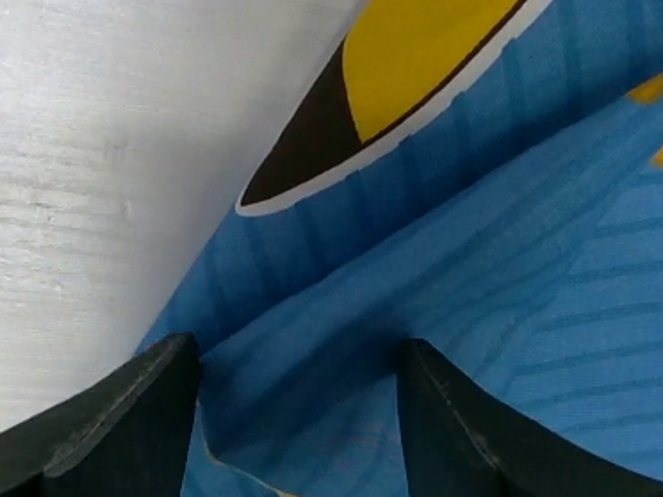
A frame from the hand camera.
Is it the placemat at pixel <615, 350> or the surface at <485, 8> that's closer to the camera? It's the surface at <485, 8>.
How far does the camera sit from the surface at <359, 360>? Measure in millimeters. Roughly 148 millimeters.
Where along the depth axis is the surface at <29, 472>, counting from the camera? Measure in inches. Roughly 2.9 inches.
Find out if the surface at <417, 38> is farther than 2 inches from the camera yes
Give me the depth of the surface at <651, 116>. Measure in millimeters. That's 132 millimeters.
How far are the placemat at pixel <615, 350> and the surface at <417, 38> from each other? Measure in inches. Best guess: 3.8 inches.
